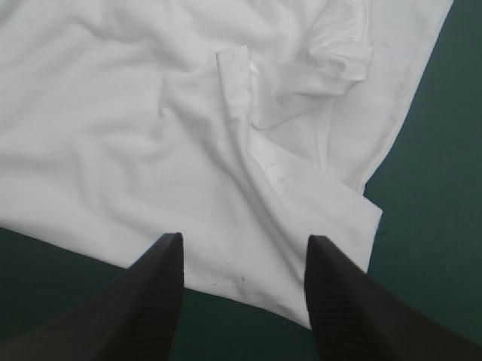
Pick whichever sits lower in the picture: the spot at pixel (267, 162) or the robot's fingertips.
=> The robot's fingertips
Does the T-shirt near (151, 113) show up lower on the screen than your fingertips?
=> No
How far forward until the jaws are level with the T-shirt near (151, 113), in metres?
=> 0.208 metres
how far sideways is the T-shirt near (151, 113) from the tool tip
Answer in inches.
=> Left 3.0 inches
